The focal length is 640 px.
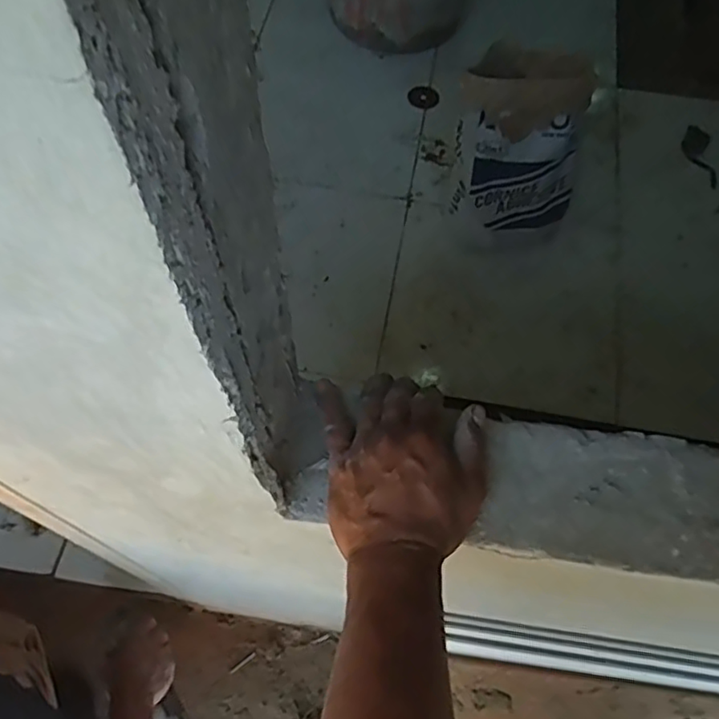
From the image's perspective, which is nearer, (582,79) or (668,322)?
(582,79)

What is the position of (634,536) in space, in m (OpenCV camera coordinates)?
(0.188, 0.121, 0.439)

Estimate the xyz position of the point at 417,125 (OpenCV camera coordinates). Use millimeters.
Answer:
(162, -650, 1784)

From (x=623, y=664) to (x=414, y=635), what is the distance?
19.53 inches

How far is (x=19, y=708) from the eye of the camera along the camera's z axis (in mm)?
634

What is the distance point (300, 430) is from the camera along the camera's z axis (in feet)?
1.518

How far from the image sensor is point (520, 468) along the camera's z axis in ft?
1.504

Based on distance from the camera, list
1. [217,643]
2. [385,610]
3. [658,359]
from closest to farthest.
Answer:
1. [385,610]
2. [217,643]
3. [658,359]

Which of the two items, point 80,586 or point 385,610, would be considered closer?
point 385,610

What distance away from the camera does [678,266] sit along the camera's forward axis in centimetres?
157.7

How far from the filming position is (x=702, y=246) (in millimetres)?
1585

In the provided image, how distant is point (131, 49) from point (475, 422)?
1.151 feet

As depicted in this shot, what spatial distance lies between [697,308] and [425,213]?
2.230 ft

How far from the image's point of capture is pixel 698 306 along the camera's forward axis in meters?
1.512

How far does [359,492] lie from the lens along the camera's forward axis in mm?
416

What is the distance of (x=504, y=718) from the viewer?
798mm

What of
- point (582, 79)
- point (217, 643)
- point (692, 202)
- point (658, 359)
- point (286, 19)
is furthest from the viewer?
point (286, 19)

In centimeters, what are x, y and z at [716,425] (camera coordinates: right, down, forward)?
(76.0, 14.1, 136.9)

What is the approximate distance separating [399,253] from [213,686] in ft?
3.225

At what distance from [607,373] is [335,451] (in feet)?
3.620

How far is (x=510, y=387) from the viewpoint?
4.752ft

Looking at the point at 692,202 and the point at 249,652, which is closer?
the point at 249,652
